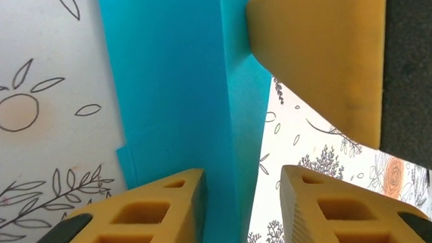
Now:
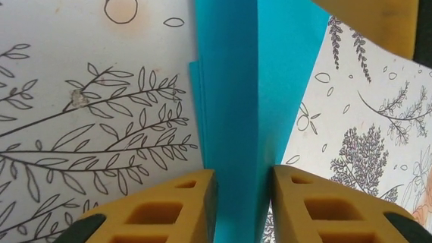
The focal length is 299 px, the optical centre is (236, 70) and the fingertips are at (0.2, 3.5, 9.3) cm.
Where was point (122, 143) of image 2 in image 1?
out of view
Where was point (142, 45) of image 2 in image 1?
[51, 147]
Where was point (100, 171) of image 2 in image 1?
out of view
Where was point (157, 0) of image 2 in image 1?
[63, 91]
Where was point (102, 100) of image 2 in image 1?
[8, 222]
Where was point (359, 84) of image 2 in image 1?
[307, 112]
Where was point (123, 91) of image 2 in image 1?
[35, 203]
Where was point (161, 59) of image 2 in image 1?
[78, 154]
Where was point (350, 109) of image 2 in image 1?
[300, 139]
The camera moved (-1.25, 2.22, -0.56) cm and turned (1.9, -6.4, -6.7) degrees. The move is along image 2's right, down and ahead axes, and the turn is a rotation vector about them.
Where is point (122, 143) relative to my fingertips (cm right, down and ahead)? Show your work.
In image 1: out of view, so can't triangulate
Depth ≈ 7.8 cm
Right of the camera = (x − centre x) × depth / focal length = (122 − 236) × 7.8 / 299 = -3.0 cm
Down from the camera = (y − centre y) × depth / focal length = (143 − 70) × 7.8 / 299 = 1.9 cm
From the fingertips = (right, down, depth) − fingertips = (-3.0, 1.9, 7.8) − (0.2, 3.5, 9.3) = (-3.2, -1.6, -1.5) cm
Between the fingers? no
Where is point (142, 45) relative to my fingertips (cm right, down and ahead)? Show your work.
In image 1: (51, 147)
Lens distortion: small
Corrected for the turn = (51, 147) rotated by (-1.9, 6.4, 6.7) degrees = (85, 133)
Parallax in y = 133 − 45 = 88 px
Pixels from centre = 133 − 70 = 63 px
Depth = (focal length × move down − pixels from centre × move ahead) / parallax = (299 × 2.22 − 63 × (-0.56)) / 88 = (663.78 − (-35.28)) / 88 = 699.06 / 88 = 7.9 cm
Right of the camera = (x − centre x) × depth / focal length = (142 − 236) × 7.9 / 299 = -2.5 cm
Down from the camera = (y − centre y) × depth / focal length = (45 − 70) × 7.9 / 299 = -0.7 cm
From the fingertips = (right, down, depth) − fingertips = (-2.5, -0.7, 7.9) − (0.2, 3.5, 9.3) = (-2.7, -4.2, -1.4) cm
Between the fingers? no
